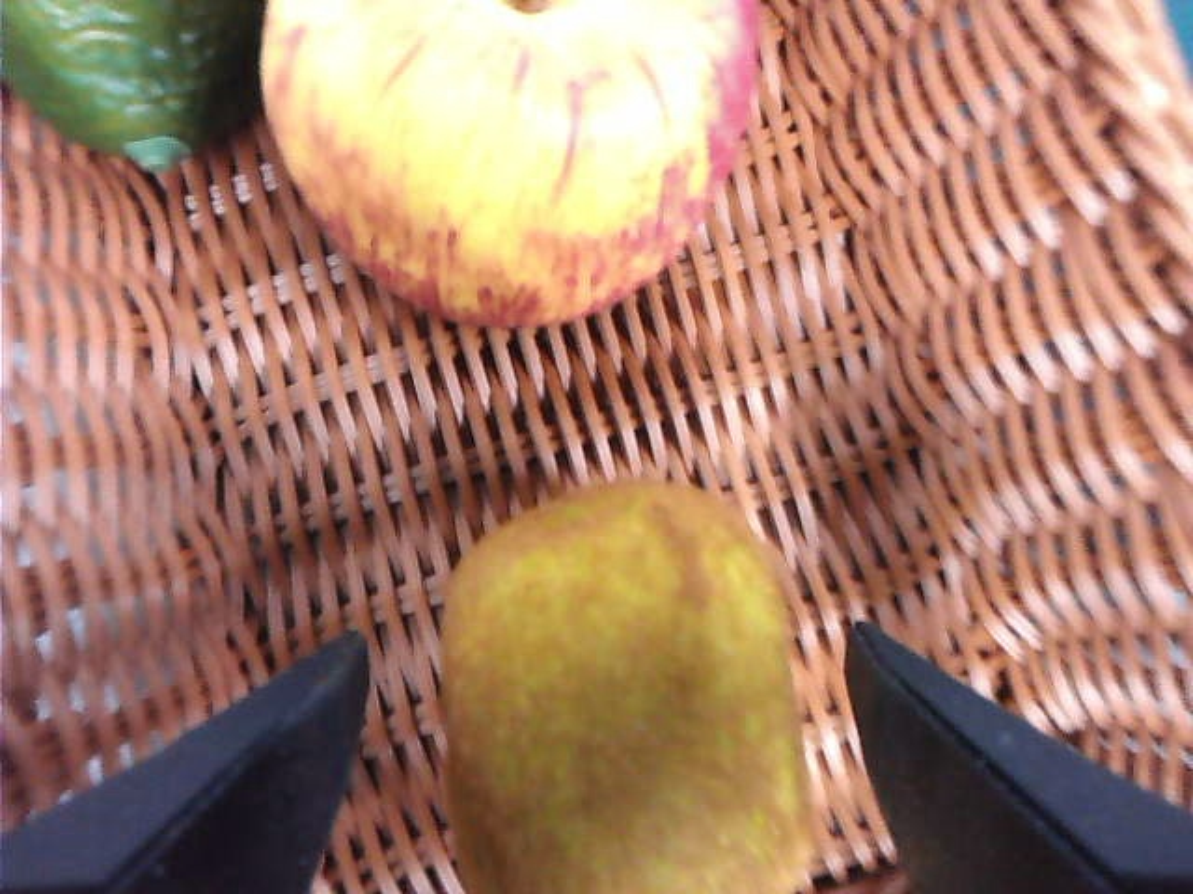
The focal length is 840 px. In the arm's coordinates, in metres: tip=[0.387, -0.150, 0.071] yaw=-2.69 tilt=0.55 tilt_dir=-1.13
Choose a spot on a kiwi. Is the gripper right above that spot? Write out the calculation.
Kiwi: pixel (627, 699)
Going straight down, the gripper lands at: (617, 651)
Gap right in the picture ~ 0.002 m
Gap up in the picture ~ -0.005 m
Picture right, in the arm's axes = (cos(yaw), sin(yaw)) = (cos(-2.69), sin(-2.69)) = (-0.900, -0.436)
Picture up, in the arm's axes = (-sin(yaw), cos(yaw)) = (0.436, -0.900)
Move = gap right * picture right + gap up * picture up = 0.002 * (-0.900, -0.436) + (-0.005) * (0.436, -0.900) = (-0.004, 0.004) m
Goal = tip + move = (0.387, -0.150) + (-0.004, 0.004) = (0.383, -0.146) m
Distance to move = sqrt((-0.004)**2 + 0.004**2) = 0.006 m
Lined up (within 0.02 m)? 0.006 < 0.02, so yes
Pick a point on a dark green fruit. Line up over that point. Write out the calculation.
Dark green fruit: pixel (120, 77)
Going straight down, the gripper lands at: (617, 651)
Gap right in the picture ~ -0.076 m
Gap up in the picture ~ 0.087 m
Picture right, in the arm's axes = (cos(yaw), sin(yaw)) = (cos(-2.69), sin(-2.69)) = (-0.900, -0.436)
Picture up, in the arm's axes = (-sin(yaw), cos(yaw)) = (0.436, -0.900)
Move = gap right * picture right + gap up * picture up = -0.076 * (-0.900, -0.436) + 0.087 * (0.436, -0.900) = (0.106, -0.045) m
Goal = tip + move = (0.387, -0.150) + (0.106, -0.045) = (0.493, -0.195) m
Distance to move = sqrt(0.106**2 + (-0.045)**2) = 0.115 m
Lined up before moving (within 0.02 m)? 0.115 >= 0.02, so no
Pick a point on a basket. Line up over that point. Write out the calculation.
Basket: pixel (932, 371)
Going straight down, the gripper lands at: (617, 651)
Gap right in the picture ~ 0.060 m
Gap up in the picture ~ 0.050 m
Picture right, in the arm's axes = (cos(yaw), sin(yaw)) = (cos(-2.69), sin(-2.69)) = (-0.900, -0.436)
Picture up, in the arm's axes = (-sin(yaw), cos(yaw)) = (0.436, -0.900)
Move = gap right * picture right + gap up * picture up = 0.060 * (-0.900, -0.436) + 0.050 * (0.436, -0.900) = (-0.032, -0.071) m
Goal = tip + move = (0.387, -0.150) + (-0.032, -0.071) = (0.355, -0.221) m
Distance to move = sqrt((-0.032)**2 + (-0.071)**2) = 0.078 m
Lined up before moving (within 0.02 m)? 0.078 >= 0.02, so no
